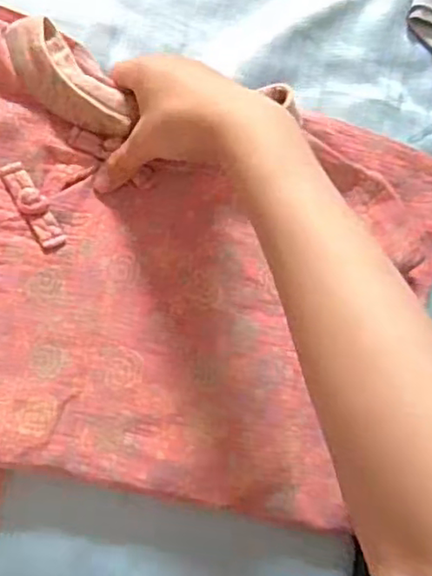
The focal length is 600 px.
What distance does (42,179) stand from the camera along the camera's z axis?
37.4 centimetres

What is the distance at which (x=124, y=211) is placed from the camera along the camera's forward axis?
0.395 metres

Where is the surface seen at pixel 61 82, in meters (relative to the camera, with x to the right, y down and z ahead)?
(-0.100, -0.133, 0.362)

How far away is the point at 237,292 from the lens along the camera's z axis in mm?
419

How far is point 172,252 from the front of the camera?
40.2cm

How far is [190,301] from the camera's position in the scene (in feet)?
1.331

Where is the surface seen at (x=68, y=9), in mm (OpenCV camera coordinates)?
(-104, -196, 392)

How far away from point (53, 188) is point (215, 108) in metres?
0.126

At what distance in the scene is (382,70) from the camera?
19.51 inches

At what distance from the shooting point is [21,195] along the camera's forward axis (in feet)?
1.193

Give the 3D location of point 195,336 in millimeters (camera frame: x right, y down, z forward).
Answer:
(-18, 31, 405)

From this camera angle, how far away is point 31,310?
363mm

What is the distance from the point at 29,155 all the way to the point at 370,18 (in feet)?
0.980

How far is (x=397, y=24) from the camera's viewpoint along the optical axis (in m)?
0.502

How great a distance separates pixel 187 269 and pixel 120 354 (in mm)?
73

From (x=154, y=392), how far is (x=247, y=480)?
86 millimetres
